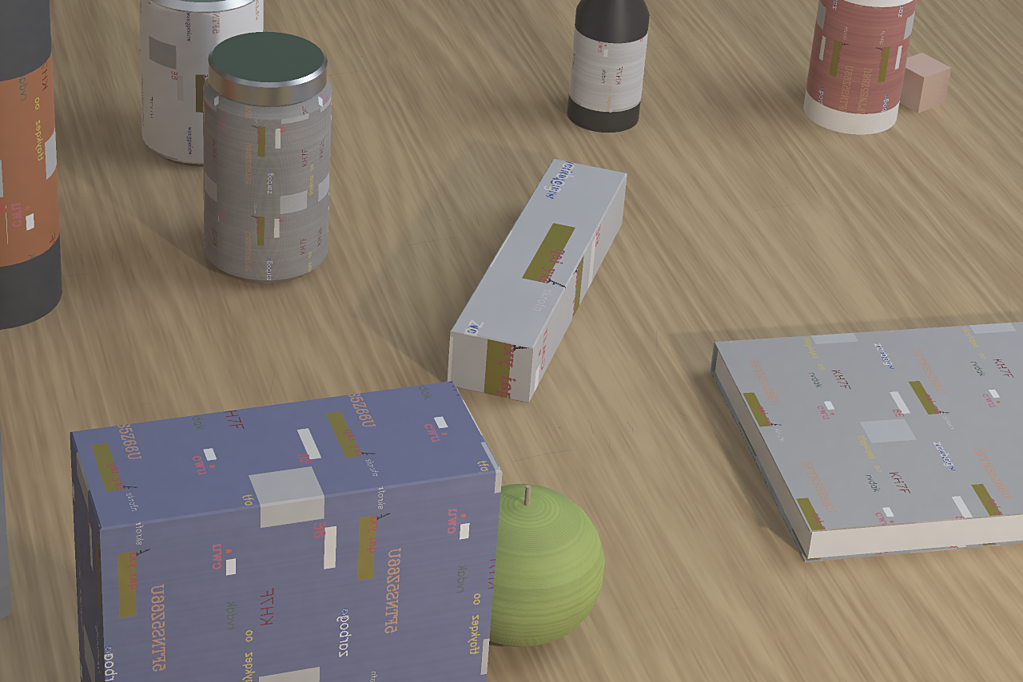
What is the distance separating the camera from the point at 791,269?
142.6 centimetres

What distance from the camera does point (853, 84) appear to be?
5.096 feet

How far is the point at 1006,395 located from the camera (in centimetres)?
129.3

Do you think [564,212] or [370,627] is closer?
[370,627]

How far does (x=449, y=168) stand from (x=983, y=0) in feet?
1.576

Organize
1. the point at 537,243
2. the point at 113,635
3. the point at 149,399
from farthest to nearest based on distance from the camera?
the point at 537,243, the point at 149,399, the point at 113,635

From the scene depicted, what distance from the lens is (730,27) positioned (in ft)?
5.557

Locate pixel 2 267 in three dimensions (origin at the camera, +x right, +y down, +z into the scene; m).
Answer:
(-0.272, -0.039, 1.299)

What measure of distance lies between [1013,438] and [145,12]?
22.27 inches

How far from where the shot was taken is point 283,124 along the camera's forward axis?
131.5 centimetres

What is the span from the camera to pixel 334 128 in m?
1.534

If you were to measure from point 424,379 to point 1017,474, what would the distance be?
0.315m

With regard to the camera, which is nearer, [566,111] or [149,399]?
[149,399]

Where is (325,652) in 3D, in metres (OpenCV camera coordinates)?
(-0.071, 0.119, 0.923)

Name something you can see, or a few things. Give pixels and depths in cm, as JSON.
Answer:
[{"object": "jar", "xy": [266, 156], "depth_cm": 132.4}]

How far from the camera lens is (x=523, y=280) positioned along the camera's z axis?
52.27 inches

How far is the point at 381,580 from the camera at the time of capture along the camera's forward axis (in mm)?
912

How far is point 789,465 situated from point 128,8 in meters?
0.657
